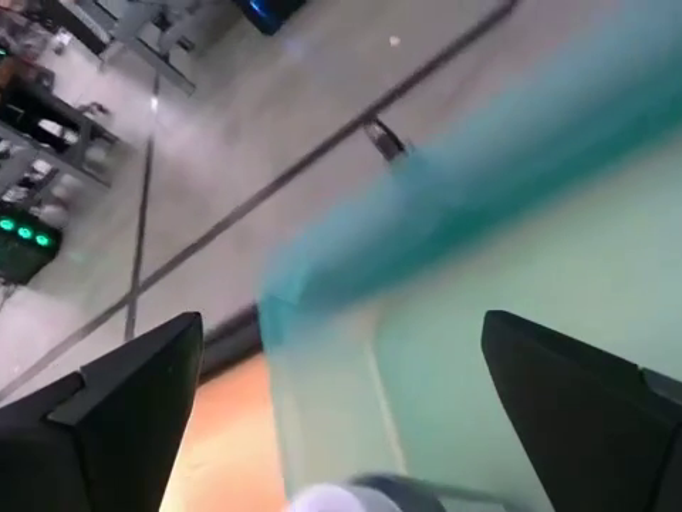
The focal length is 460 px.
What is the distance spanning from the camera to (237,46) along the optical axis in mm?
2659

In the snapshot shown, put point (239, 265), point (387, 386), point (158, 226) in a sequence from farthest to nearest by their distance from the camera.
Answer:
point (158, 226), point (239, 265), point (387, 386)

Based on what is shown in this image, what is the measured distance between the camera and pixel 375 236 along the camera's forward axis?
7.51 inches

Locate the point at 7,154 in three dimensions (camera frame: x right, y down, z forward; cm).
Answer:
(-207.4, -63.3, 270.3)

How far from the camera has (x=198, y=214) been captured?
2.083 m

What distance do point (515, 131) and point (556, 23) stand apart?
145.2cm

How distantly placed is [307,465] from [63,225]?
359.0 cm

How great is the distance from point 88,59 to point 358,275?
19.057ft

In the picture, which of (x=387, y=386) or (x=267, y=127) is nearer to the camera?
(x=387, y=386)

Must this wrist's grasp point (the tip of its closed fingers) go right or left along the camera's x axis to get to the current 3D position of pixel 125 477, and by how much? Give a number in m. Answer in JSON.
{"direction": "left", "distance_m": 0.035}

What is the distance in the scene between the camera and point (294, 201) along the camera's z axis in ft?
5.583

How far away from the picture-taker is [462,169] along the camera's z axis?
0.579 feet

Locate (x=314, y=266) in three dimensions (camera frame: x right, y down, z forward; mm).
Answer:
(-11, 4, 192)

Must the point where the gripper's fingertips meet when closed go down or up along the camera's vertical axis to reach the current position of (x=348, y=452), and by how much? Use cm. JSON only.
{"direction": "down", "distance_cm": 5.9}

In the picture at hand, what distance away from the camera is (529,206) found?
0.195m

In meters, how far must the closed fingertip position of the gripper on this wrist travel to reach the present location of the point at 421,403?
0.098

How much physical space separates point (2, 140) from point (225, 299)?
208.2 centimetres

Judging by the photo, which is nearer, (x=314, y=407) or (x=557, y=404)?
(x=557, y=404)

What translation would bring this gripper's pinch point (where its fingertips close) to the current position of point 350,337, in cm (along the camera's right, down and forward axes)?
(0.2, 2.1, 10.8)

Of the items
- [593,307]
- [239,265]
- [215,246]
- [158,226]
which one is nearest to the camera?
[593,307]

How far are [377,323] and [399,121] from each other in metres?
1.440

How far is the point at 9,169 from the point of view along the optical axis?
8.825 feet

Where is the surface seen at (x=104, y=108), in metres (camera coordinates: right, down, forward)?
(-2.026, -1.260, 3.789)

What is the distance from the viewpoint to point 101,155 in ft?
10.760

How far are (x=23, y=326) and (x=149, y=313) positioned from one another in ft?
4.819

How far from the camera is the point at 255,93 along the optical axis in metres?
2.275
